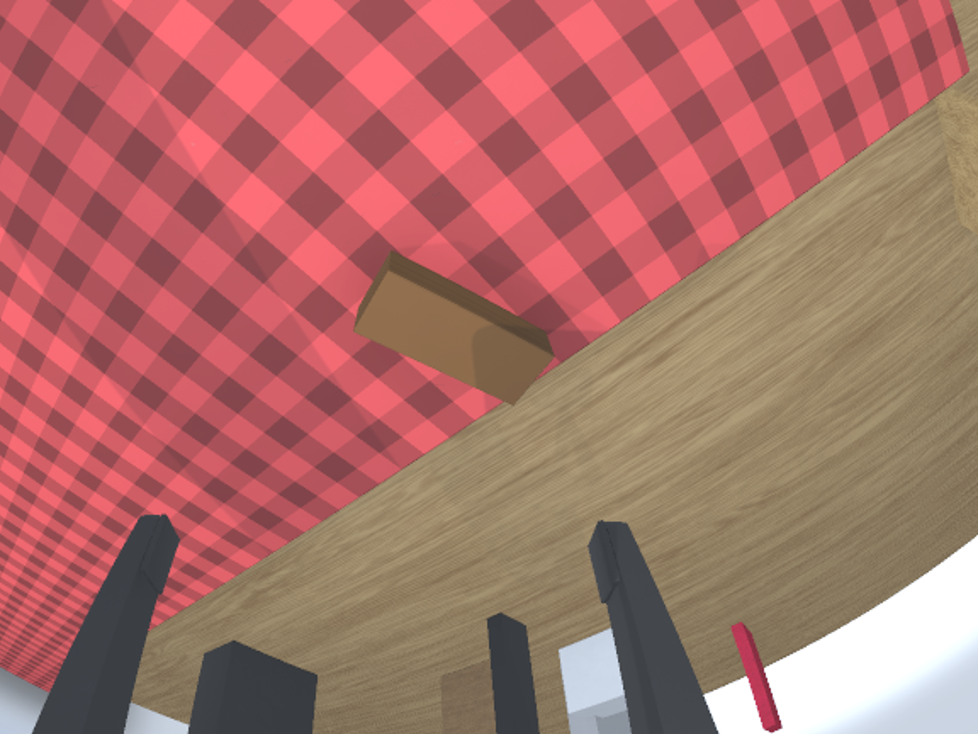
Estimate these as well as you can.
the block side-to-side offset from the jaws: 0.9 in right
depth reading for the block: 8.2 in
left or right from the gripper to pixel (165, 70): left
